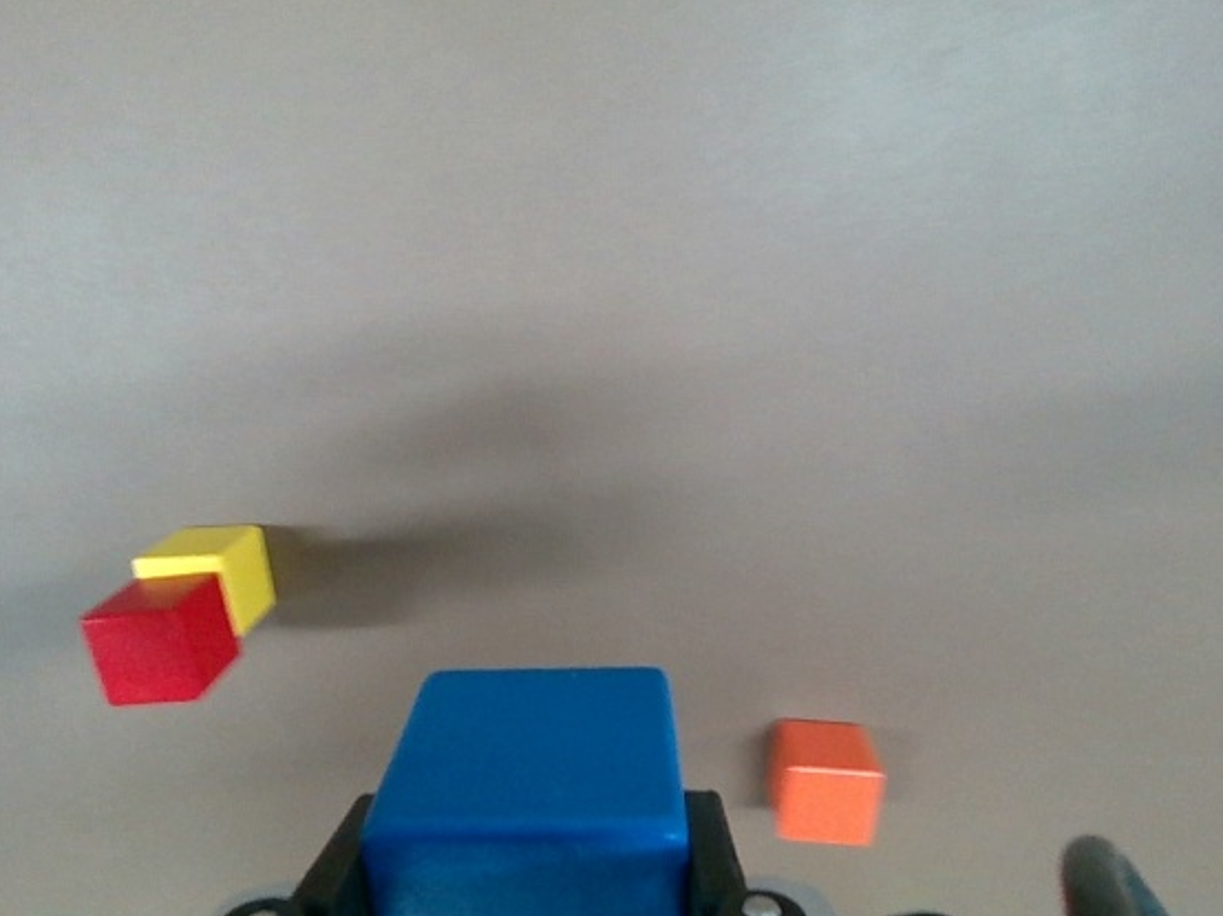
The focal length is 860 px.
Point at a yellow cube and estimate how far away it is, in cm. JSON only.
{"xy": [230, 550], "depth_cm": 45.5}
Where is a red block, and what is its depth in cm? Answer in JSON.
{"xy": [162, 638], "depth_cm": 40.4}
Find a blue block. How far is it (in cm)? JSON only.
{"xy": [526, 842], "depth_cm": 13.0}
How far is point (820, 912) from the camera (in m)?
0.500
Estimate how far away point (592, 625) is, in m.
0.498
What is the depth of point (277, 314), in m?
0.448
